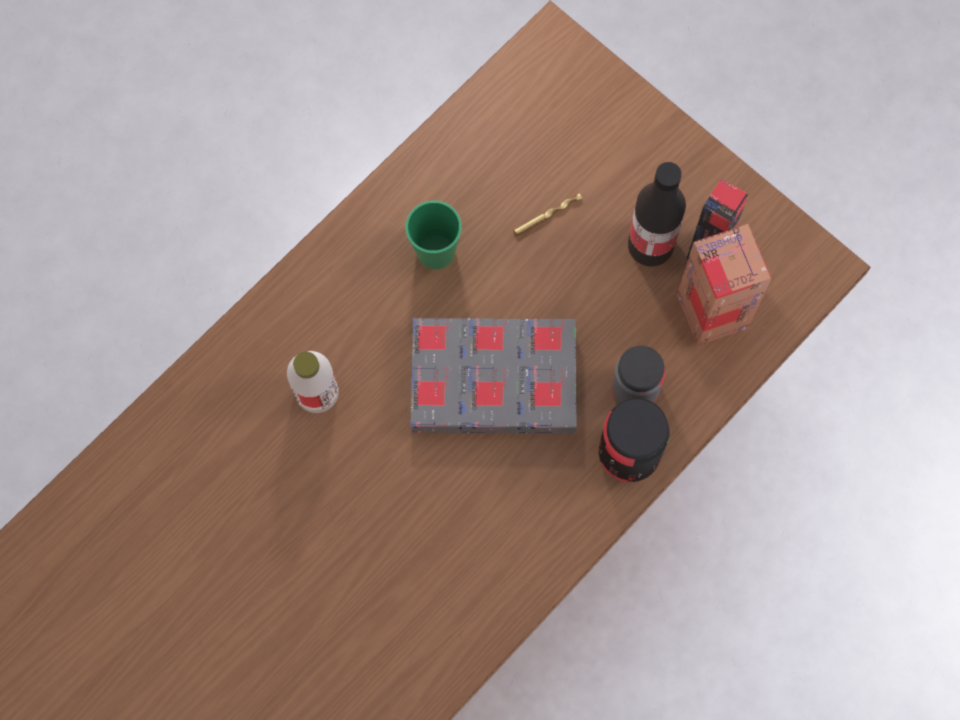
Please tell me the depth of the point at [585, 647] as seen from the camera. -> Estimated at 8.4 ft.
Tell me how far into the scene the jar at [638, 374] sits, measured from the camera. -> About 6.4 ft from the camera.
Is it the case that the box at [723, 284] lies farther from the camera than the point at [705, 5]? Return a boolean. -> False
